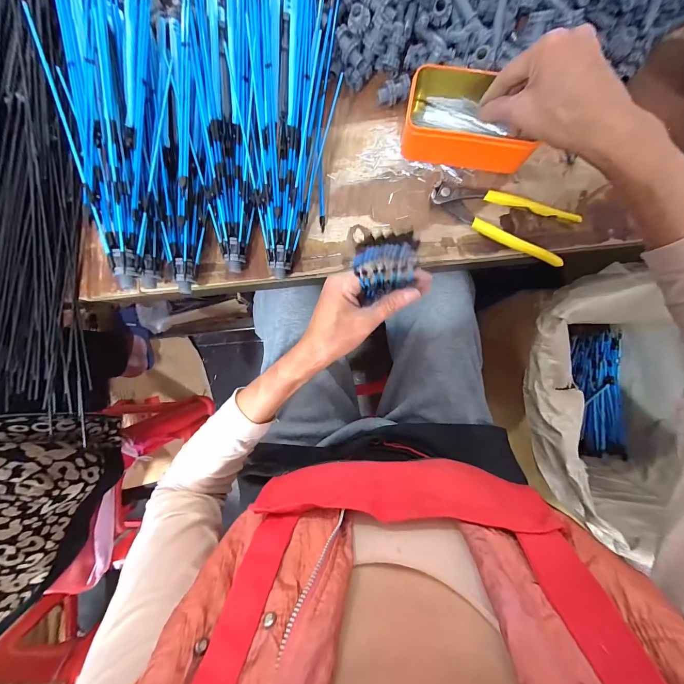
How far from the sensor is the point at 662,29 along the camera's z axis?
327 mm

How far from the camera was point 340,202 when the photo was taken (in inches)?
14.47

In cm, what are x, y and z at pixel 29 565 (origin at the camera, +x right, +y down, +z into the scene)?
(-51.9, 37.1, 49.8)

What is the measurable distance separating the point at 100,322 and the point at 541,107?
1.353 meters

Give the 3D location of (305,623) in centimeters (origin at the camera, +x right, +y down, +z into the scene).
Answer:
(-1.9, 14.9, 15.8)

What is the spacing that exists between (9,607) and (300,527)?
64.5 centimetres

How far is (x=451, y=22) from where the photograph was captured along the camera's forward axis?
0.330m

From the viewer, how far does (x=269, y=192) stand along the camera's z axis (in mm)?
323

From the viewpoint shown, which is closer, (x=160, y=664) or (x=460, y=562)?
(x=160, y=664)

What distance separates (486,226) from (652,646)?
0.343 meters

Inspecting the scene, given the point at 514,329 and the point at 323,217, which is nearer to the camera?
the point at 323,217

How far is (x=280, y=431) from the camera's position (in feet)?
1.476

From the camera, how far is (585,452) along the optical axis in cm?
69.4

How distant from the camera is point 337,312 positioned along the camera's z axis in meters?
0.283

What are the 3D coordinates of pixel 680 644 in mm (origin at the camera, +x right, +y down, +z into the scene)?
(153, 136, 133)

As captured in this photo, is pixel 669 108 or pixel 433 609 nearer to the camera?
pixel 433 609

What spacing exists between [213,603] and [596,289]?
514mm

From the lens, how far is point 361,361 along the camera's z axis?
1.039m

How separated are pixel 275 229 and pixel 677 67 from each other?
0.487 m

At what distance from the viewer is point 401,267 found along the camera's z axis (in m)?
0.268

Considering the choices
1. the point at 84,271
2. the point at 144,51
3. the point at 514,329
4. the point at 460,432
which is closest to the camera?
the point at 144,51

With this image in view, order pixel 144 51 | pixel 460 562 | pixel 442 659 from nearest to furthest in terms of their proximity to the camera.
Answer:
pixel 442 659
pixel 460 562
pixel 144 51

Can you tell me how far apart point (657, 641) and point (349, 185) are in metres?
0.427
